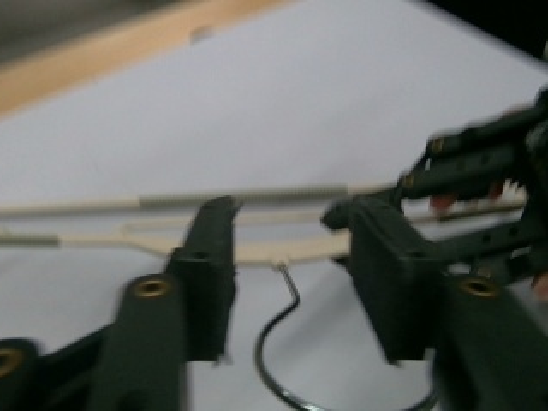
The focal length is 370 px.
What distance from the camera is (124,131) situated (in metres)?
0.300

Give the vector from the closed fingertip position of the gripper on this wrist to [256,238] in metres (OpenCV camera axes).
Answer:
(-0.017, 0.015, 0.142)

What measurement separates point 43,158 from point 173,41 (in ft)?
0.691

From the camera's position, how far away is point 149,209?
260 millimetres

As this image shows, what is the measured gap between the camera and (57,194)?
0.258 m

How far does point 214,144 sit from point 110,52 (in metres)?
0.193

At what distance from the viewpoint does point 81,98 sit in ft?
1.036

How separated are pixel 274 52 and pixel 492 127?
26.1cm

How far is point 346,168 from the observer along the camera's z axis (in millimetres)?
303

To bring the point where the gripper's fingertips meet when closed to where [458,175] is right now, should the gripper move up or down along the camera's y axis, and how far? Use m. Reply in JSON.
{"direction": "up", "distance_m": 0.022}

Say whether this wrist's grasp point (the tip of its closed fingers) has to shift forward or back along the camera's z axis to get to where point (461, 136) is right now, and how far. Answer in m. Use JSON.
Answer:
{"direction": "forward", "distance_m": 0.071}

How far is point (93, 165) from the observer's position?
27.7 centimetres

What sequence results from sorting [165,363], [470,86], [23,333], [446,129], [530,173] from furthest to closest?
1. [470,86]
2. [446,129]
3. [23,333]
4. [530,173]
5. [165,363]

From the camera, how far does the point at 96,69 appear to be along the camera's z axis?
37.1 centimetres

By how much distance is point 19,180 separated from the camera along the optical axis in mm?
261

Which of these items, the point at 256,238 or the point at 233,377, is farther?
the point at 256,238

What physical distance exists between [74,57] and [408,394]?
16.59 inches

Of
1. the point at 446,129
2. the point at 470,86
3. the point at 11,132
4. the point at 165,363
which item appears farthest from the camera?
the point at 470,86

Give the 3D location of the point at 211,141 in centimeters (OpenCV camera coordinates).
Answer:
(-5.2, -5.3, 30.4)

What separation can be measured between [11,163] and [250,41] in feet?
0.837

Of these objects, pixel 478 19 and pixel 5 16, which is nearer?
pixel 478 19

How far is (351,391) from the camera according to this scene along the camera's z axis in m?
0.208

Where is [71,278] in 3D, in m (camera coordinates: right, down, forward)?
(-0.127, 0.046, 0.225)

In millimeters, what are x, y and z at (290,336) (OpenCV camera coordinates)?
(9, 78, 222)

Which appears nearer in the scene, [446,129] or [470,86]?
[446,129]

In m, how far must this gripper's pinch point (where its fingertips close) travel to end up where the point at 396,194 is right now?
0.096

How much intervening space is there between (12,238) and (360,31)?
39.6cm
